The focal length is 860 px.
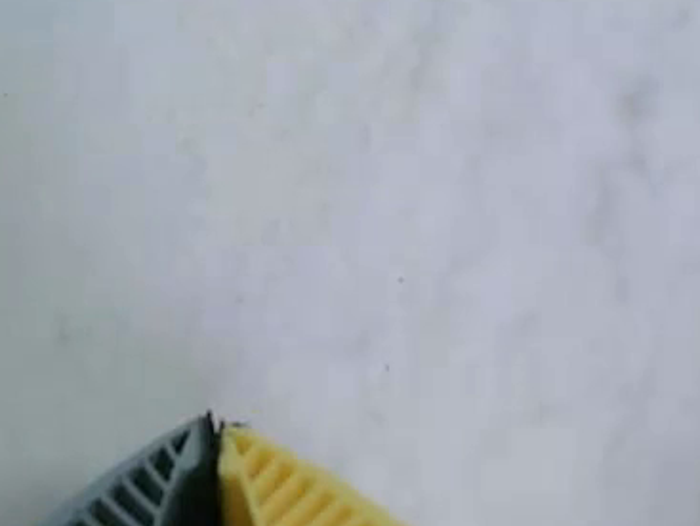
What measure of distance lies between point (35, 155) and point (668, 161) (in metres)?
0.126

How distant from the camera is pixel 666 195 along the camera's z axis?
0.174 metres

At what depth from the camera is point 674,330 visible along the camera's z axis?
0.542ft

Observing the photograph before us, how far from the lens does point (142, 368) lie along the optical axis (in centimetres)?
15.6

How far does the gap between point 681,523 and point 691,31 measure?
10.0cm

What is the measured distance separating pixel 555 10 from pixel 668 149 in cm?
3.8

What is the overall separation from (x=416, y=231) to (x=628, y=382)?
0.047 meters

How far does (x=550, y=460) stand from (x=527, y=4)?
9.5 cm

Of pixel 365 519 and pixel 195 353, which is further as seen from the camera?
pixel 195 353

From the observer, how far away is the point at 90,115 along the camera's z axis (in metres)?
0.174

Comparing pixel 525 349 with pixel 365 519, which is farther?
pixel 525 349

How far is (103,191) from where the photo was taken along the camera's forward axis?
0.168 meters

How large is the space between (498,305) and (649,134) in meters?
0.048

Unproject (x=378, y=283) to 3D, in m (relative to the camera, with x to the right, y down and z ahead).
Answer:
(0.005, 0.004, 0.165)

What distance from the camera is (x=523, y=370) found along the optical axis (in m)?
0.161

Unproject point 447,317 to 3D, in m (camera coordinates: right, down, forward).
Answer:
(0.018, 0.010, 0.163)

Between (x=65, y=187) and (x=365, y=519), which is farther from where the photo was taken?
(x=65, y=187)

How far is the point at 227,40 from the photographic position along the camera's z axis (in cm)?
18.2

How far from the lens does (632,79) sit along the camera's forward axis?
0.183 metres

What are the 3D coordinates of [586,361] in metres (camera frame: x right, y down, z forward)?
(0.043, 0.018, 0.162)

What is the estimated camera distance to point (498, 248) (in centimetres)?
16.8
